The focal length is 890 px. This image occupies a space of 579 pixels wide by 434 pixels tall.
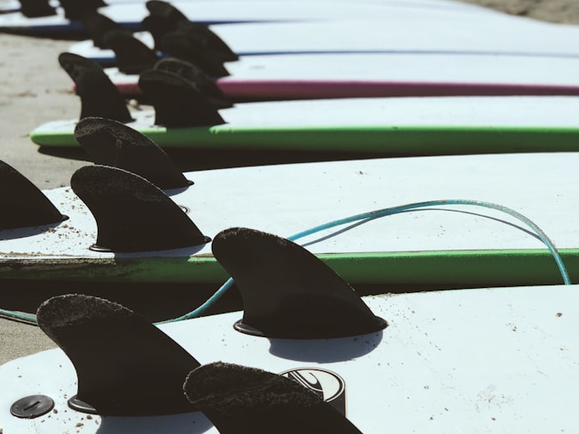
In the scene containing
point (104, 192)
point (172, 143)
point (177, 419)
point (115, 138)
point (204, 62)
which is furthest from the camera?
point (204, 62)

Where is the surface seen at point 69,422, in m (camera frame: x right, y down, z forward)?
(-0.37, 0.35, 1.49)

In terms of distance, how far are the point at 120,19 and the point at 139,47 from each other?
1.24 meters

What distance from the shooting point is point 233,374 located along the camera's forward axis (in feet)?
4.23

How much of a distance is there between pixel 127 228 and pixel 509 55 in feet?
8.08

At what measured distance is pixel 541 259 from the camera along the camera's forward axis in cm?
203

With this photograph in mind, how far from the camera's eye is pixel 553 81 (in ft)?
11.5

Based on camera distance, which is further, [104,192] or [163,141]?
[163,141]

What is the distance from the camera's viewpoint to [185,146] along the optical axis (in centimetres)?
303

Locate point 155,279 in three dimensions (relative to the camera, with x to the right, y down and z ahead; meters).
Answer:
(-0.31, 0.15, 2.06)

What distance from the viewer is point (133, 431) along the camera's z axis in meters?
1.46

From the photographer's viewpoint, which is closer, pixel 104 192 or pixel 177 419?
pixel 177 419

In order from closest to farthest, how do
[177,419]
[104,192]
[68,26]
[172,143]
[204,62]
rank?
[177,419] < [104,192] < [172,143] < [204,62] < [68,26]

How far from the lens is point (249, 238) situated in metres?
1.69

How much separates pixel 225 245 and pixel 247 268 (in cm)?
6

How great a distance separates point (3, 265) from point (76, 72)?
3.98 feet

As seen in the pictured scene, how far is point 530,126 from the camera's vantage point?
2.93 metres

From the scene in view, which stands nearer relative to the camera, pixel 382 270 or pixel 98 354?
pixel 98 354

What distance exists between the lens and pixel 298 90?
3537mm

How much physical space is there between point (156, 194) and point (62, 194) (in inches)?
20.6

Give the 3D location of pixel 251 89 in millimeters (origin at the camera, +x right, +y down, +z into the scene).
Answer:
(-154, -512, 3548)

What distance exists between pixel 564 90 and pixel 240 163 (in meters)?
1.31

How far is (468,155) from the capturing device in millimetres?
2858
